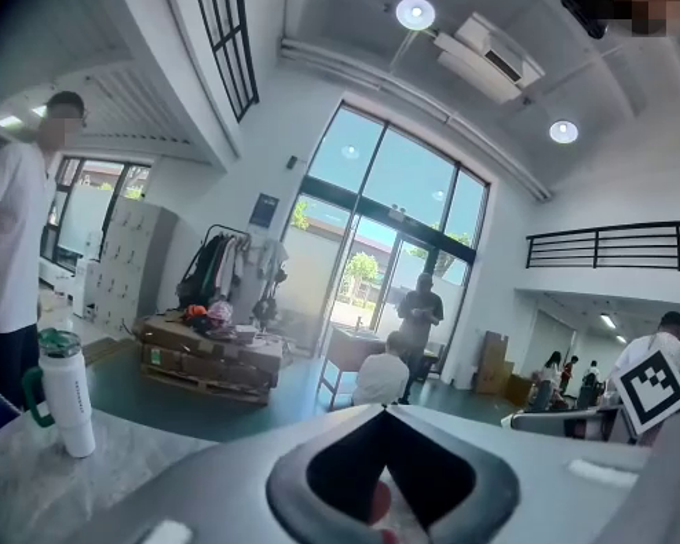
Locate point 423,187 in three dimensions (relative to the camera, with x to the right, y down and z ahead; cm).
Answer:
(147.5, -159.6, 357.0)

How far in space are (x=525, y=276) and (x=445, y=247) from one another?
6.390ft

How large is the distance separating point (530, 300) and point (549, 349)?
6.190ft

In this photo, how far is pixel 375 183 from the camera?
11.285 feet

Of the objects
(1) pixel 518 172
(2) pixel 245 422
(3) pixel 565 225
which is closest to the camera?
(2) pixel 245 422

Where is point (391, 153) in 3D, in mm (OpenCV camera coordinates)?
(856, -2175, 3517)

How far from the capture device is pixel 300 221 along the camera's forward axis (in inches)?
128.75

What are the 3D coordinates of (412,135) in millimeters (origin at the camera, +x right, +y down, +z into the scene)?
(1258, -2649, 3533)

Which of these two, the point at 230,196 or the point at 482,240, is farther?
the point at 482,240

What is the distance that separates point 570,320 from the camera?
3680 millimetres

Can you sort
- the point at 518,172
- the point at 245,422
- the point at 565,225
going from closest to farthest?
the point at 245,422 → the point at 565,225 → the point at 518,172

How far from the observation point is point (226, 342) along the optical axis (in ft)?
5.364

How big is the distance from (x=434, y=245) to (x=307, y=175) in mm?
2430

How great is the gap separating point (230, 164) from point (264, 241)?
1345mm

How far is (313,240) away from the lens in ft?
10.776

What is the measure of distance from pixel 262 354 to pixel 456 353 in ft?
10.754

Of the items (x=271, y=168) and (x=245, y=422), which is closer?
(x=245, y=422)

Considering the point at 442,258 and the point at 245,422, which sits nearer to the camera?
the point at 245,422

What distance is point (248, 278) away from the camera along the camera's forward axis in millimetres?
2659

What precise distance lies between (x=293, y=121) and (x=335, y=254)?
7.254 ft

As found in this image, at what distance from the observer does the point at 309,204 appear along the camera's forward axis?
10.814 feet

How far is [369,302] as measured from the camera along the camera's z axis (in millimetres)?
3389

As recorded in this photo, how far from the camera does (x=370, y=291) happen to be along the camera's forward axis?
340.1cm
